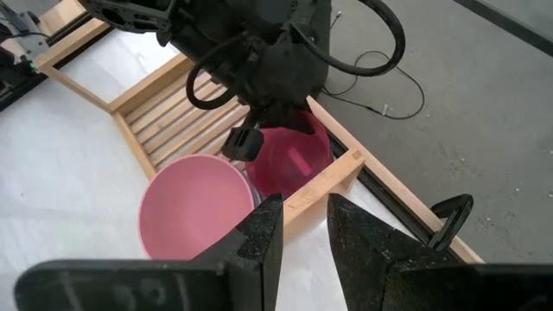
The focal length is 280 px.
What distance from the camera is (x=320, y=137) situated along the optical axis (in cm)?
39.7

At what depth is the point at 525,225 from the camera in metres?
1.140

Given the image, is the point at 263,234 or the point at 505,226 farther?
the point at 505,226

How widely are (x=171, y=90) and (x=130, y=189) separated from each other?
0.205 m

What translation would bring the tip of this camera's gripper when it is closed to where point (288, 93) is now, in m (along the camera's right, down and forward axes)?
(-0.002, -0.087, 0.190)

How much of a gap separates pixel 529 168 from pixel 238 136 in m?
1.451

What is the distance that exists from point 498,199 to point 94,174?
56.98 inches

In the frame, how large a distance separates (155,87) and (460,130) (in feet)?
4.335

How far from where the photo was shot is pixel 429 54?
145.7 centimetres

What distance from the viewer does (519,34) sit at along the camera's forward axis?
1.440m

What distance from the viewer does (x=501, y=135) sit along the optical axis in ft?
4.183

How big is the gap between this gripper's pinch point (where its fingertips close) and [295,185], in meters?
0.315

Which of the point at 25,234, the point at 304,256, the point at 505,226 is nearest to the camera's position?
the point at 304,256

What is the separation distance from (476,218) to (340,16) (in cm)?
125.3

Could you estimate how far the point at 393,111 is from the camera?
1368mm

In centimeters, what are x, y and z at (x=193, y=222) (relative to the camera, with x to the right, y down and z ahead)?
(-11.3, 8.4, 36.3)

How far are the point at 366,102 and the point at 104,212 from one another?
1229 mm

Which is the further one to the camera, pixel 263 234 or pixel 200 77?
pixel 200 77

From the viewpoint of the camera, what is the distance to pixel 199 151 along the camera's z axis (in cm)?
50.1

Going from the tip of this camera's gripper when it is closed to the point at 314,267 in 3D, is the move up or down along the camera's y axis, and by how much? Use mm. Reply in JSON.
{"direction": "down", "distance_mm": 149}

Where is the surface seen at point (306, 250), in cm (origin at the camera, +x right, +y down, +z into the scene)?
(4.0, 14.5, 43.4)

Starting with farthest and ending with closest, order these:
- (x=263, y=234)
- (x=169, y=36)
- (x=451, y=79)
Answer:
(x=451, y=79) → (x=169, y=36) → (x=263, y=234)

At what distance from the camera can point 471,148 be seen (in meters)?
1.270

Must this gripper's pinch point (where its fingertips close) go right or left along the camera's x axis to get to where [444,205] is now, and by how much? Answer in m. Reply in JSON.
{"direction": "right", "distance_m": 0.250}

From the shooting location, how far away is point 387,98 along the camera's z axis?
139.6 centimetres

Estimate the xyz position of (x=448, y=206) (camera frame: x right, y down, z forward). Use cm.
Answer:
(25.7, 7.6, 42.8)

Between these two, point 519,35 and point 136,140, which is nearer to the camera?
point 136,140
